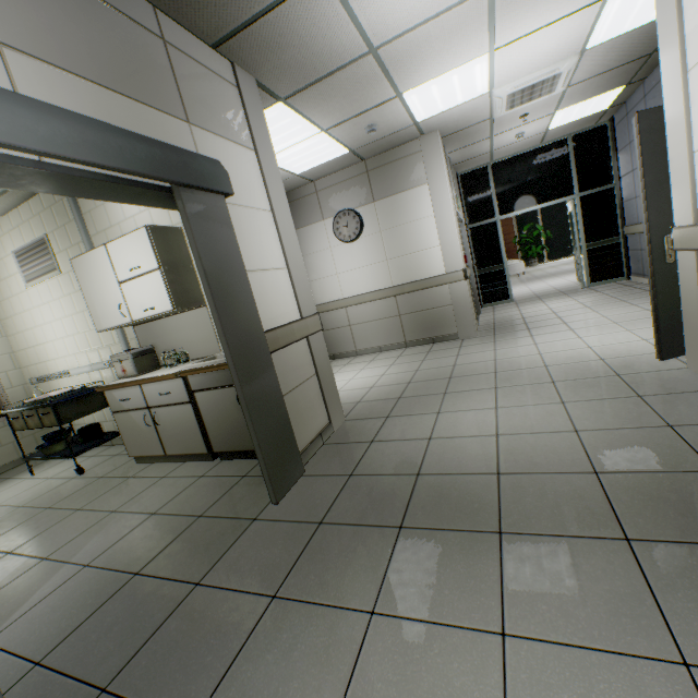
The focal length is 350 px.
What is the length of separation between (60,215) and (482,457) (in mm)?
5219

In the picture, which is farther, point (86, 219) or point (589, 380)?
point (86, 219)

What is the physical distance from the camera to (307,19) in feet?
8.50

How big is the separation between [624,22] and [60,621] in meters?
6.88

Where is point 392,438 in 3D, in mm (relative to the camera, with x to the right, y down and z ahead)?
(364, 759, 2945)

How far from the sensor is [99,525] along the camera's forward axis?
2746 millimetres

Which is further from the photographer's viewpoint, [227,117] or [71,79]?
[227,117]

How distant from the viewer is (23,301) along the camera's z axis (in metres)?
4.85

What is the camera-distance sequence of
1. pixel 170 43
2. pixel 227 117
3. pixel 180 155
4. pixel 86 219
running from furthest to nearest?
1. pixel 86 219
2. pixel 227 117
3. pixel 170 43
4. pixel 180 155

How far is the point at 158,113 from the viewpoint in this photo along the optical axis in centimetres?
211

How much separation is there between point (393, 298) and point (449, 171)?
8.97 feet

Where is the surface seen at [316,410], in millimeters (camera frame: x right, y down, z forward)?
(-296, 567, 3211)

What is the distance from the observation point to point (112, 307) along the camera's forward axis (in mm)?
3596

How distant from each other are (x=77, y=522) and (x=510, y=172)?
9506 mm

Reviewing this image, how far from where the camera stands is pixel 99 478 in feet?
12.3

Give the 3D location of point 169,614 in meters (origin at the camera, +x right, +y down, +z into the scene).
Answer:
(-0.87, 1.29, 1.70)

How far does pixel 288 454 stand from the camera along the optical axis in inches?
102

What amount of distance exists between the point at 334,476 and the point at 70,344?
4.33 meters

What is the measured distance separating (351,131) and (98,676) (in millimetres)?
5439

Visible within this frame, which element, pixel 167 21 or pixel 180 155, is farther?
pixel 167 21

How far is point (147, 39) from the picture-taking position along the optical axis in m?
2.12

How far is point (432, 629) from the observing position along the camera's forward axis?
1313 mm

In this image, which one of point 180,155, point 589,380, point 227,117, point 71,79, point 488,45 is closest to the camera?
point 71,79
